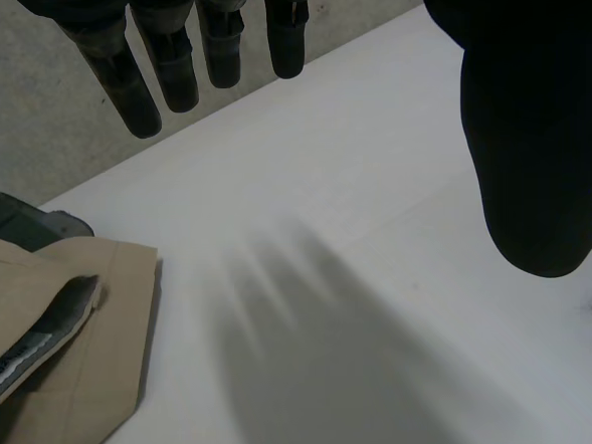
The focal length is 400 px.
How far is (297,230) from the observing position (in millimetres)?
293

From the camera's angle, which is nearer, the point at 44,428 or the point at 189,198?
the point at 44,428

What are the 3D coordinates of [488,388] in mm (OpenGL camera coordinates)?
(76, -65, -152)

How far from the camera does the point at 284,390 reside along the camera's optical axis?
0.19 meters

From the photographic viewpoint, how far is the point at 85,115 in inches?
25.48

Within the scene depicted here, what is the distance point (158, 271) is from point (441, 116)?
281 mm

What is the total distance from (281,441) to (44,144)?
659mm

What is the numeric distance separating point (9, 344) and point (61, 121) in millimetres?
545

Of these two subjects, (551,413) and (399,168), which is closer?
(551,413)

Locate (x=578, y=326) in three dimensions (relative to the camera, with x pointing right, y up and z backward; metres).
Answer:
(0.115, -0.043, -0.158)

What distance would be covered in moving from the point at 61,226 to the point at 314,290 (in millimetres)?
283

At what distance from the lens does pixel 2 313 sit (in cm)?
21.3

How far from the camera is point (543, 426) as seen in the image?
0.14 m

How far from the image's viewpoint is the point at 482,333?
17.2 cm

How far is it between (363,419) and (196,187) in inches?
13.10

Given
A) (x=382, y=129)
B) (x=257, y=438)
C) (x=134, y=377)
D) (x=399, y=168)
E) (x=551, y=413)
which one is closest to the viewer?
(x=551, y=413)

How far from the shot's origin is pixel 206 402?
7.87 inches

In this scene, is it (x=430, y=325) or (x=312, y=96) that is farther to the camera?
(x=312, y=96)

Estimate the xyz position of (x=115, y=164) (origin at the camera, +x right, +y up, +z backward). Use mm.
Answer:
(-317, 102, -693)

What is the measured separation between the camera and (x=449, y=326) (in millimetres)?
181

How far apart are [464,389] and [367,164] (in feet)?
0.69

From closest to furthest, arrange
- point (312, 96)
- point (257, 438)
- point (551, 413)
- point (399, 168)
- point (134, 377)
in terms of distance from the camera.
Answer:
point (551, 413), point (257, 438), point (134, 377), point (399, 168), point (312, 96)

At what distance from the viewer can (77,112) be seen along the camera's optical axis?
642 mm
